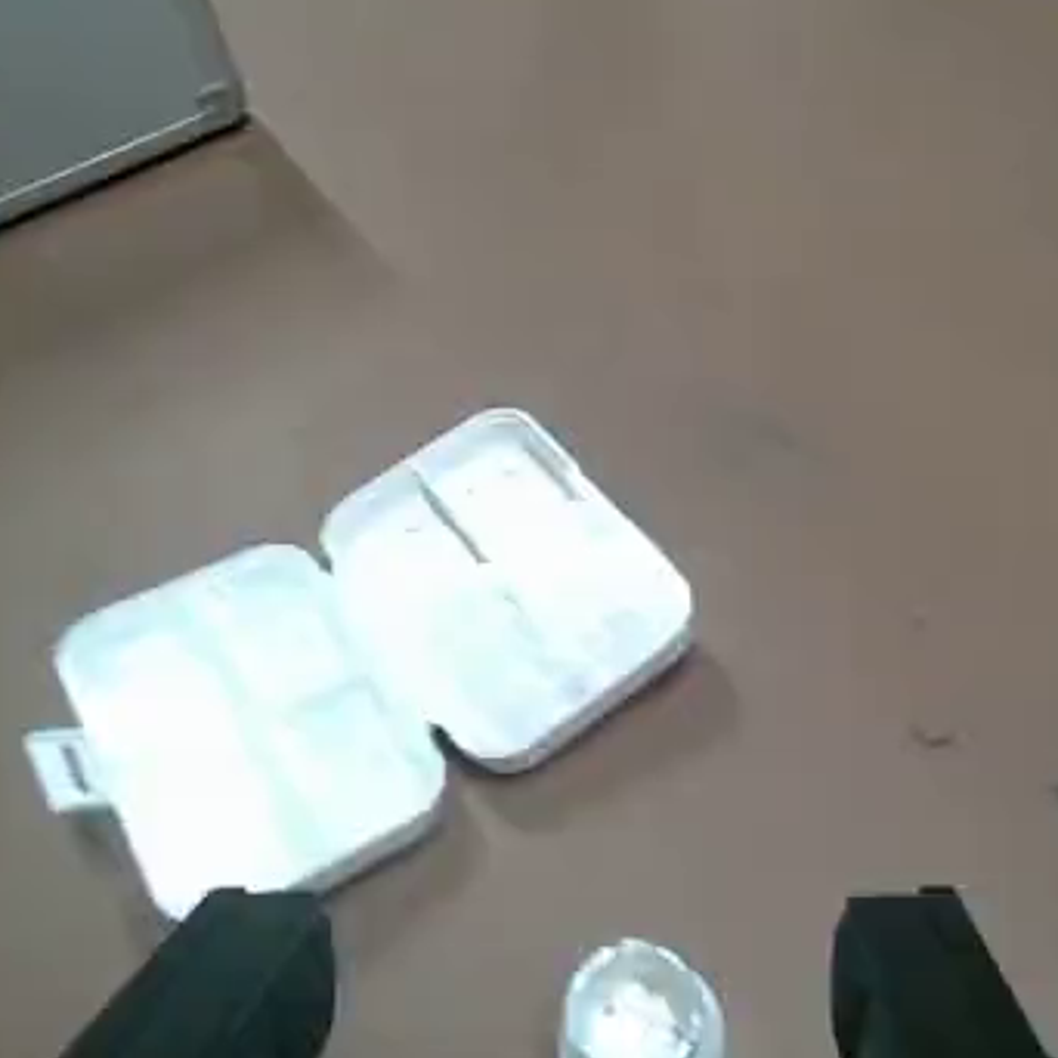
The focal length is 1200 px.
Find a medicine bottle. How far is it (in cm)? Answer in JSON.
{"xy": [641, 1037], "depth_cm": 22.7}
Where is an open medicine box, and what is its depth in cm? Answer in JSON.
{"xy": [375, 669], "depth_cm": 32.8}
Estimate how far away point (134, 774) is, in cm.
30.4
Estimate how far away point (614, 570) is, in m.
0.332
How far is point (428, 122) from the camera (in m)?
0.533
